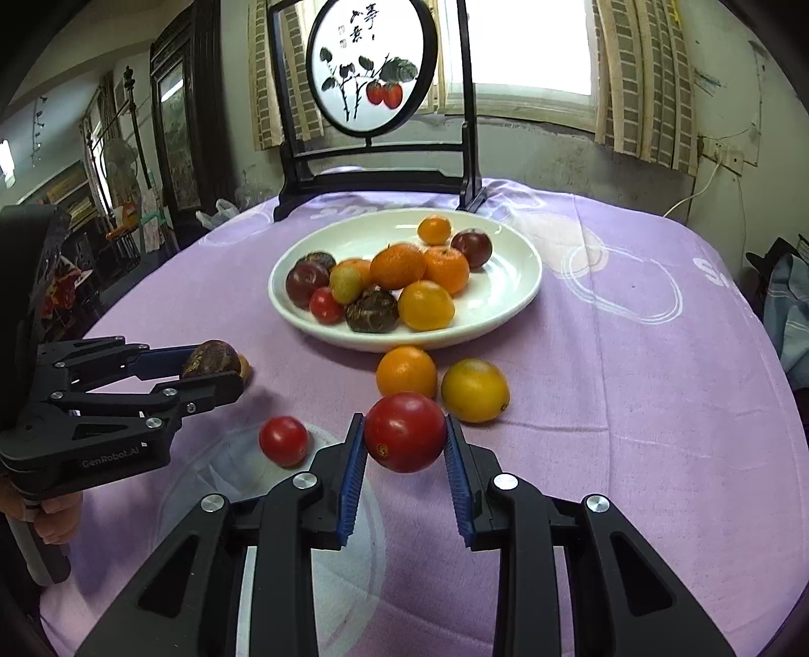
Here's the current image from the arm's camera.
<question>Imagine walking toward the camera from a point far beyond both objects along its line of sight. Which would you reach first, the orange fruit at pixel (x=405, y=368) or the red tomato at pixel (x=405, y=425)?
[A] the orange fruit [B] the red tomato</question>
<answer>[A] the orange fruit</answer>
<question>Would the red tomato at pixel (x=405, y=425) need a longer hook than the yellow-green fruit at pixel (x=473, y=386) to pull it in to the camera?
[A] yes [B] no</question>
<answer>[B] no</answer>
